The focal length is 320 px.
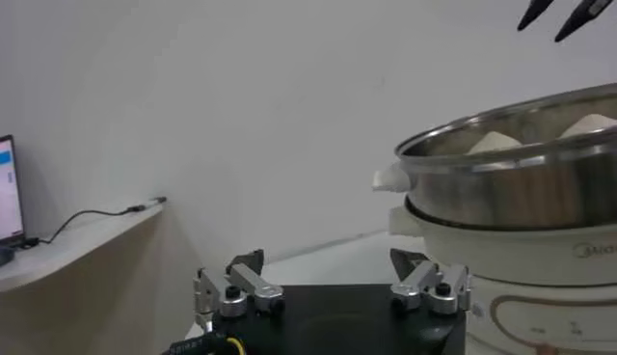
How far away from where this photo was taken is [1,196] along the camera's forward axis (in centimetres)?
70.4

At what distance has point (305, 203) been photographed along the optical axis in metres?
0.726

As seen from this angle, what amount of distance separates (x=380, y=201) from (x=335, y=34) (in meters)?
0.370

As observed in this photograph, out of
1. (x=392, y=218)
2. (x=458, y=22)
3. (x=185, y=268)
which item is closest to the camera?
(x=392, y=218)

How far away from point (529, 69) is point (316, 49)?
0.442 meters

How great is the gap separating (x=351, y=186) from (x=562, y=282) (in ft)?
1.547

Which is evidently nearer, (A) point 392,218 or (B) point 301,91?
(A) point 392,218

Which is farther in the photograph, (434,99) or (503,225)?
(434,99)

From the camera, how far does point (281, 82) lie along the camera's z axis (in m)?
0.675

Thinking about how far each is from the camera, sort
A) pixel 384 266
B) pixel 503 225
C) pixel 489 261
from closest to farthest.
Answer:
pixel 503 225, pixel 489 261, pixel 384 266

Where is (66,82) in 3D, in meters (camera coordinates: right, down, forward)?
(-0.546, -0.217, 0.696)

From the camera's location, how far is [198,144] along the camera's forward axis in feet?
2.328

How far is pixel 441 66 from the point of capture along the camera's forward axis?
2.141 feet

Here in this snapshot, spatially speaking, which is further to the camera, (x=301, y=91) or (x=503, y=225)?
(x=301, y=91)

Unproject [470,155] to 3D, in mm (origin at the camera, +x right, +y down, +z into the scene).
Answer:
(137, -21, 272)

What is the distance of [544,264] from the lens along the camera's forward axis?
26.6 cm

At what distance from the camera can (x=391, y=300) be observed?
6.17 inches

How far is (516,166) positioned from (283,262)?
21.80 inches

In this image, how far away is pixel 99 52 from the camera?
68.1 centimetres

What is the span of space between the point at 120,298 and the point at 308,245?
0.498 m

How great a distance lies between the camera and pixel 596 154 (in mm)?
227

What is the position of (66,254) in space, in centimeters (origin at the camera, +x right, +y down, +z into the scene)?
(-36.5, 10.9, 46.5)

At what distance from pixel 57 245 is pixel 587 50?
1078 mm
